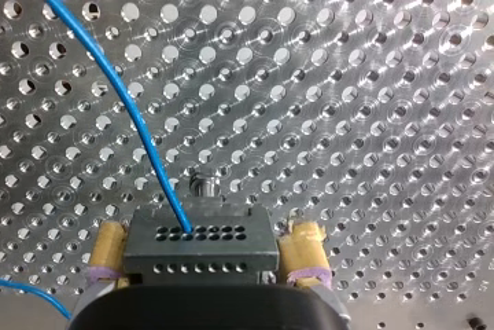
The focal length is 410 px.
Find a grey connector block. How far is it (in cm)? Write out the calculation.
Pixel: (201, 241)
Opposite edges: (128, 240), (275, 240)
Size in pixels = 275 − 128 = 147 px
Physical size ≈ 4.4 cm
Distance from the camera = focal length × physical size ÷ size in pixels = 410 × 4.4 ÷ 147 = 12.3 cm
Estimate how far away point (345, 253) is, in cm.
28.6
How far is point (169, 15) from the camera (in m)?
0.214
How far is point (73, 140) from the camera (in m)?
0.247
